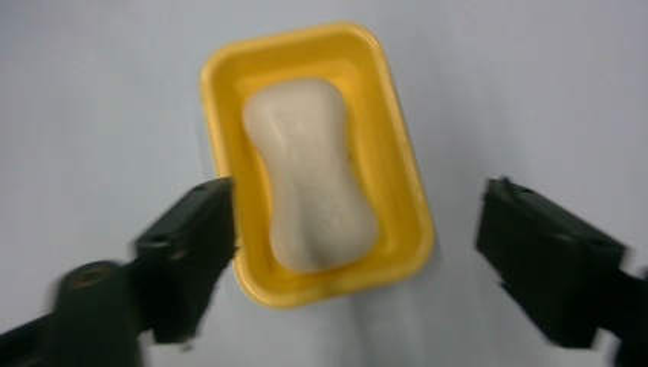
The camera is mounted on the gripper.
true distance point (242, 173) to the soap at (314, 176): 1.5 inches
point (116, 228) z distance from camera: 7.2 inches
the dish at (222, 98) z-depth: 6.5 inches
point (317, 175) camera distance: 5.9 inches
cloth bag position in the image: Not found
